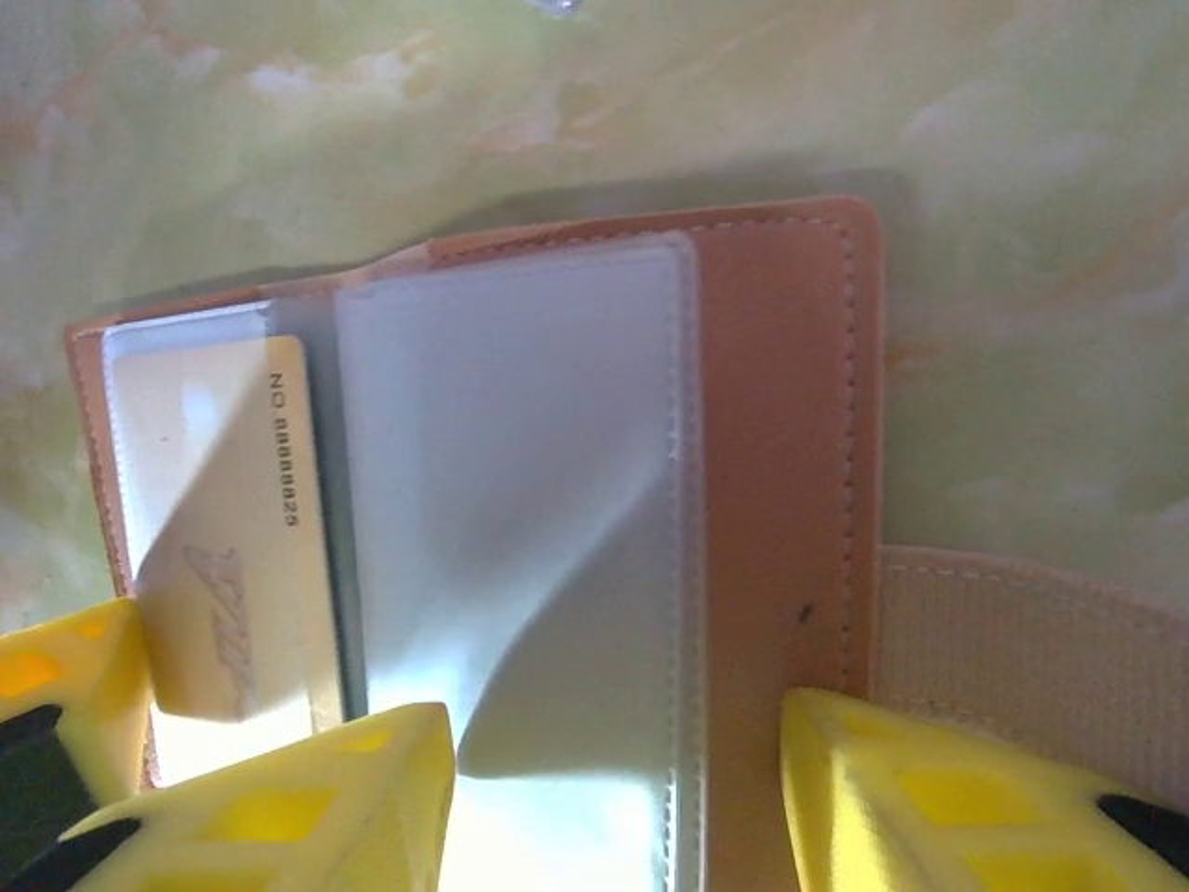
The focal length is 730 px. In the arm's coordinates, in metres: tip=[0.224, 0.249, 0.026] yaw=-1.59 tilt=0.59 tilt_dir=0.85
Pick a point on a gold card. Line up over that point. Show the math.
Gold card: at (225, 539)
Going straight down, the gripper lands at: (618, 725)
Gap right in the picture: about -0.076 m
Gap up in the picture: about 0.020 m
Picture right, in the arm's axes = (cos(yaw), sin(yaw)) = (cos(-1.59), sin(-1.59)) = (-0.019, -1.000)
Picture up, in the arm's axes = (-sin(yaw), cos(yaw)) = (1.000, -0.019)
Move = gap right * picture right + gap up * picture up = -0.076 * (-0.019, -1.000) + 0.020 * (1.000, -0.019) = (0.021, 0.076) m
Goal = tip + move = (0.224, 0.249) + (0.021, 0.076) = (0.245, 0.325) m
Length of the move = sqrt(0.021^2 + 0.076^2) = 0.079 m
Lined up before the move (within 0.02 m)? 0.079 >= 0.02, so no
